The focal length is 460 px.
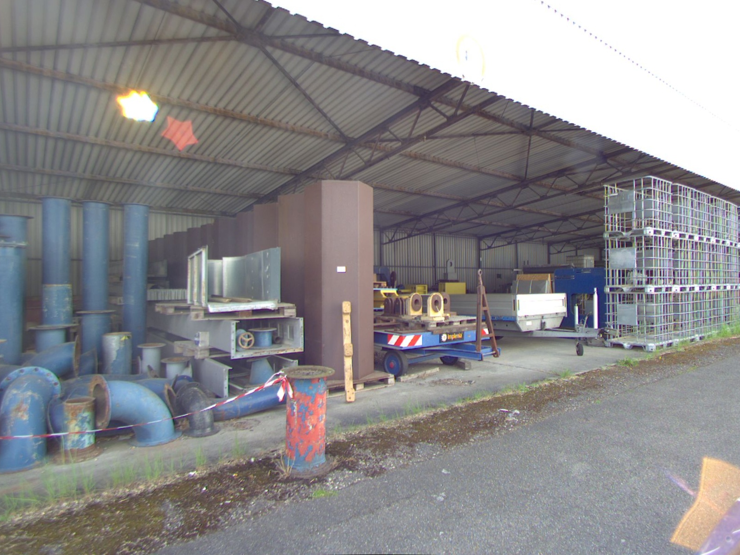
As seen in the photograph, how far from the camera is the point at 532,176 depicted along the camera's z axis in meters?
16.4

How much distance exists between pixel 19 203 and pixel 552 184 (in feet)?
59.5

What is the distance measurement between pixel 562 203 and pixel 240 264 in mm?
18152

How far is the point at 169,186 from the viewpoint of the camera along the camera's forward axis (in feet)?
47.4

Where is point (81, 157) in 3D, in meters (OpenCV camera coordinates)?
(-7.46, -2.99, 12.05)

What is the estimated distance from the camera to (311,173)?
1427 centimetres

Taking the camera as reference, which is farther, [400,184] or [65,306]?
[400,184]

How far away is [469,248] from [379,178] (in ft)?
42.4

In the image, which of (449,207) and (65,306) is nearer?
(65,306)

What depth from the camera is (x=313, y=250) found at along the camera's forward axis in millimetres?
6115

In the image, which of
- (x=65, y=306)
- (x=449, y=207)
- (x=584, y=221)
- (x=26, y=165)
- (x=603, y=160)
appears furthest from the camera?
(x=584, y=221)

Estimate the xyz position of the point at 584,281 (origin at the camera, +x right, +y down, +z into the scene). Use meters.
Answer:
(5.18, 0.09, 10.93)

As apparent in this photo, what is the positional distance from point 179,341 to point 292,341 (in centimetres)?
150

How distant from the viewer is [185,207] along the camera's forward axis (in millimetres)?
17453

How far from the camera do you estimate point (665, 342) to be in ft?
30.4

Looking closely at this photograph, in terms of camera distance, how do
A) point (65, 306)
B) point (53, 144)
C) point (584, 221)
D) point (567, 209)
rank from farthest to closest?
point (584, 221)
point (567, 209)
point (53, 144)
point (65, 306)

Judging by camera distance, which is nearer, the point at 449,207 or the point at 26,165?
the point at 26,165

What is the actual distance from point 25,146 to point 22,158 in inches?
33.0

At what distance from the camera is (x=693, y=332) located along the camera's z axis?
1028cm

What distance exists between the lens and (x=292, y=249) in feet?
22.4

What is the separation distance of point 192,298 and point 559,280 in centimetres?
881

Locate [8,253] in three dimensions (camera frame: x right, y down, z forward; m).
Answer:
(-4.00, -0.26, 5.20)

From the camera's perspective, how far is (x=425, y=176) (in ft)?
51.4
